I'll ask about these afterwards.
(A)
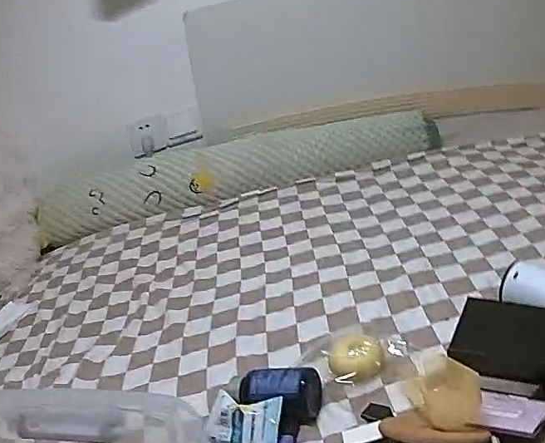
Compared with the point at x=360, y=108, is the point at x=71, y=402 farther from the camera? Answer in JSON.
{"answer": false}
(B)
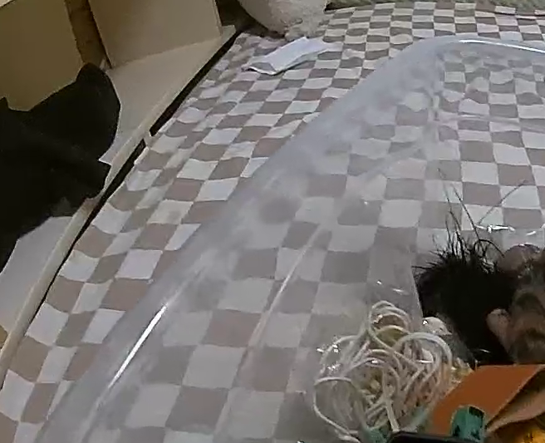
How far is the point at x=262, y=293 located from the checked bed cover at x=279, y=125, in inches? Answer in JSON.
{"answer_in": 18.9}
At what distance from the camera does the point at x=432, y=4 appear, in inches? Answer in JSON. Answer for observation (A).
{"answer_in": 43.1}
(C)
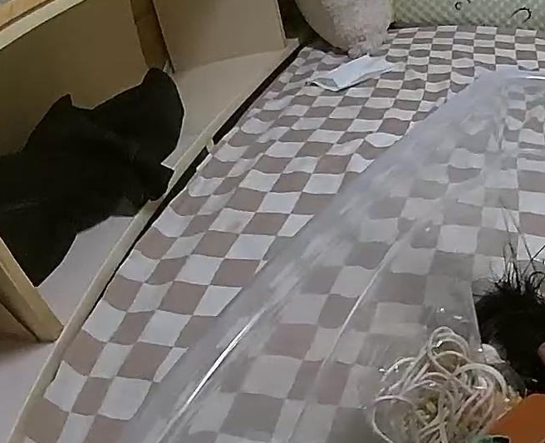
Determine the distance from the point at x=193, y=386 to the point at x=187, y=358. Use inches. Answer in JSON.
{"answer_in": 0.4}
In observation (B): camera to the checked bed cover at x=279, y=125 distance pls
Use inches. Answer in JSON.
{"answer_in": 25.5}
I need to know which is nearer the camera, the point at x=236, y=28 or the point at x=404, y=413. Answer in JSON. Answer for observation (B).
{"answer": "point at x=404, y=413"}
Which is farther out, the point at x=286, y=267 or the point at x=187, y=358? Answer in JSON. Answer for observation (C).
{"answer": "point at x=286, y=267"}
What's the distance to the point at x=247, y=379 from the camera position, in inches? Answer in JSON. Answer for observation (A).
{"answer_in": 19.7}
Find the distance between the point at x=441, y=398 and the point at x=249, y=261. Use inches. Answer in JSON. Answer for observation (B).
{"answer_in": 4.8}
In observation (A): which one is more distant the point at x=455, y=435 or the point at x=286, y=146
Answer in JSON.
{"answer": "point at x=286, y=146"}
